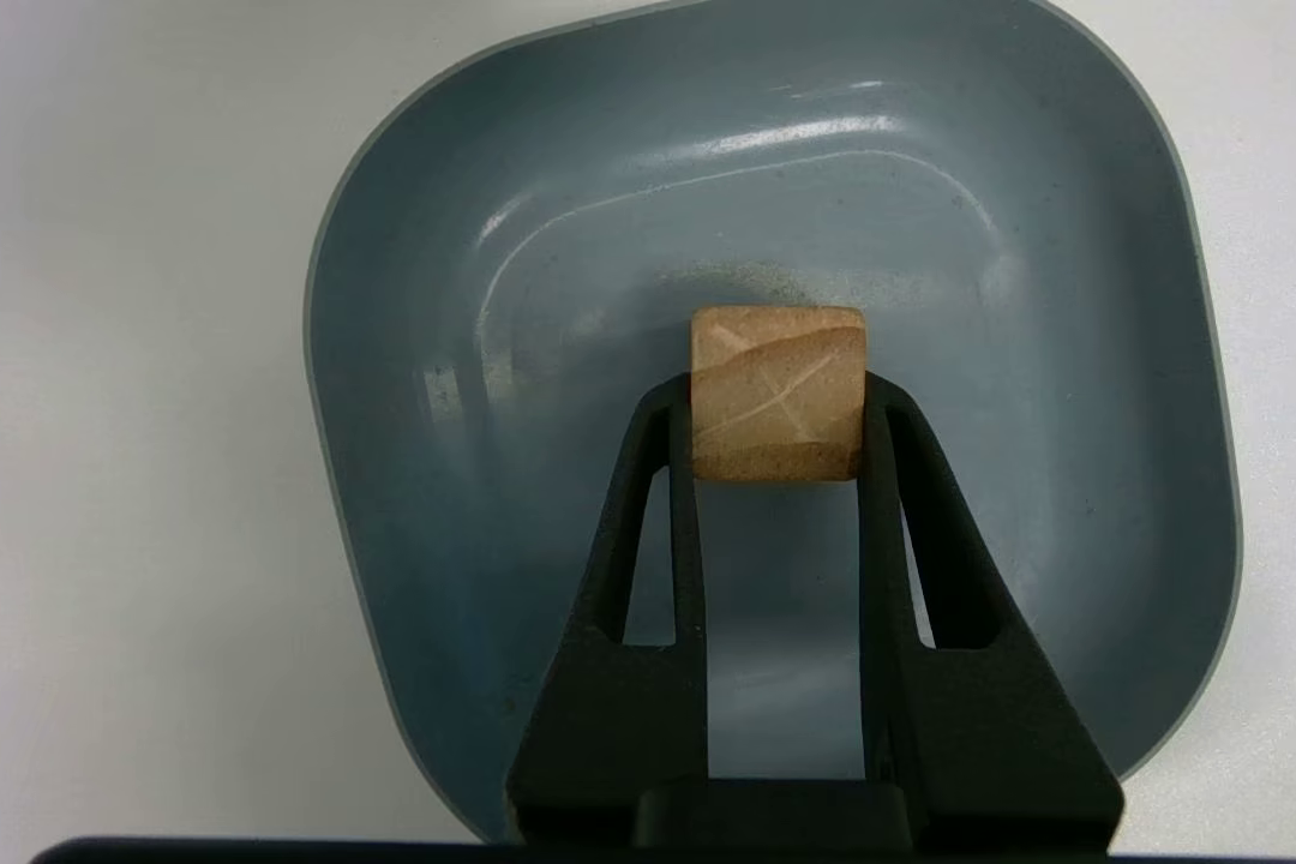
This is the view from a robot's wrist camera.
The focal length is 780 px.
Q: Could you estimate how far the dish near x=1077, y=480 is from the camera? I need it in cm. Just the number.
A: 14
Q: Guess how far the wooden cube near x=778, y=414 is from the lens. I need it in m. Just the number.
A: 0.11
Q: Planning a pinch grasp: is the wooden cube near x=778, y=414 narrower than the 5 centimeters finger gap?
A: Yes.
